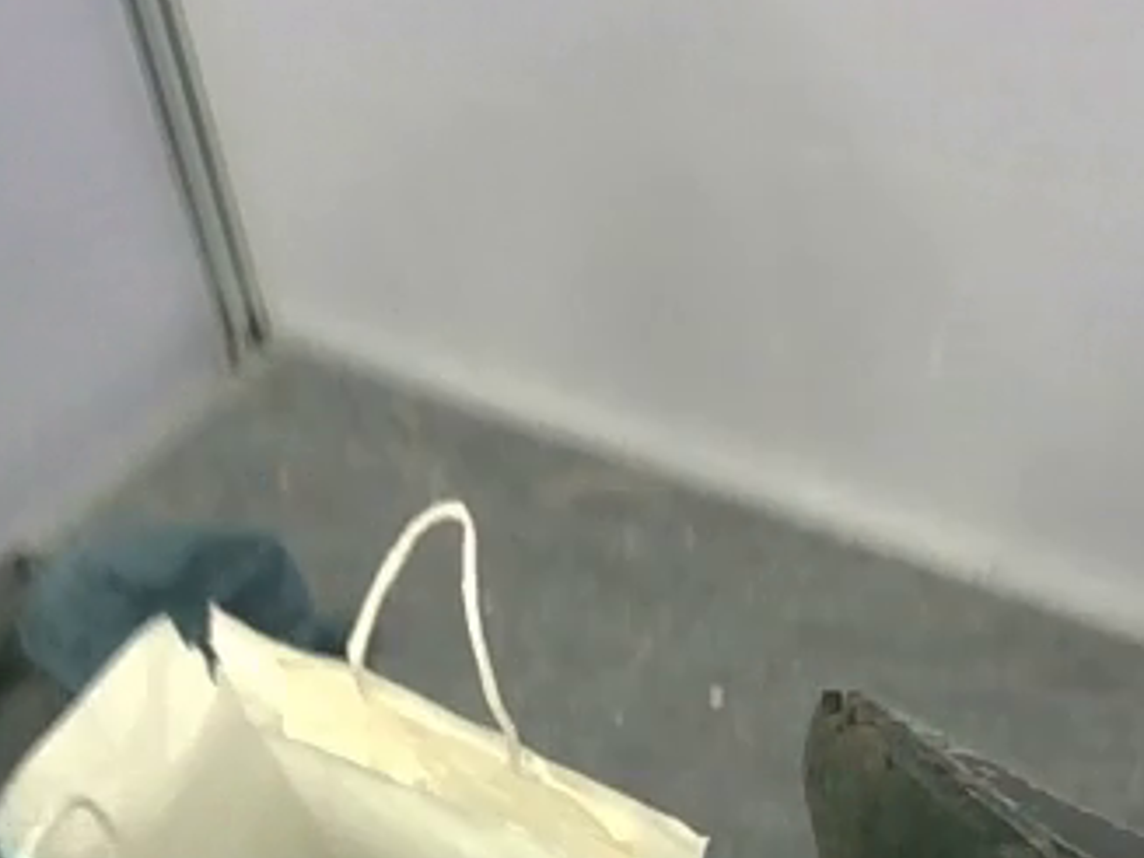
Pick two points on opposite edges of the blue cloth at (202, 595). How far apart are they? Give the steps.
Real size ≈ 16.3 cm
Edges: (20, 622), (304, 580)
Size in pixels = sqrt((304 - 20)^2 + (622 - 580)^2) = 287 px
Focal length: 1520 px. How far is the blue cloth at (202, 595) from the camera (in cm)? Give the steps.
Distance = focal length * real size / size in pixels = 1520 * 16.3 / 287 = 86.3 cm
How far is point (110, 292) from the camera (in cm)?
112.3
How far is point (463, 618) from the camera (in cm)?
92.6
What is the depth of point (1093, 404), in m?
0.79
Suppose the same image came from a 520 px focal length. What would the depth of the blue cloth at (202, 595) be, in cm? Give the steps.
Distance = focal length * real size / size in pixels = 520 * 16.3 / 287 = 29.5 cm
